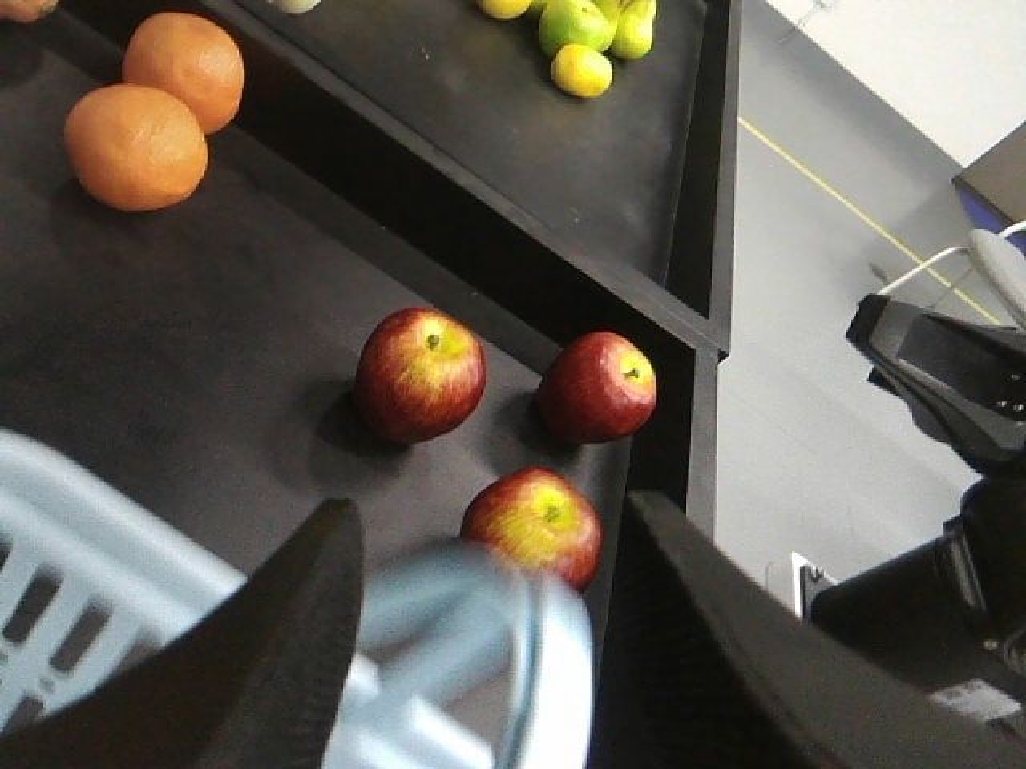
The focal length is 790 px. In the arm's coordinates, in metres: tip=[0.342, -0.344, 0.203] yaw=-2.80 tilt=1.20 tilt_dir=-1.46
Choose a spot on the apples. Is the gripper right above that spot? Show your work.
Apples: at (420, 374)
Where the gripper would land: below the picture
Offset right in the picture ≈ 0.085 m
Offset up in the picture ≈ 0.236 m
Picture right, in the arm's axes = (cos(yaw), sin(yaw)) = (cos(-2.80), sin(-2.80)) = (-0.942, -0.335)
Picture up, in the arm's axes = (-sin(yaw), cos(yaw)) = (0.335, -0.942)
Move = offset right × picture right + offset up × picture up = 0.085 × (-0.942, -0.335) + 0.236 × (0.335, -0.942) = (-0.001, -0.251) m
Target = tip + move = (0.342, -0.344) + (-0.001, -0.251) = (0.341, -0.595) m
Length of the move = √((-0.001)² + (-0.251)²) = 0.251 m
Lined up (within 0.02 m)? 0.251 ≥ 0.02, so no
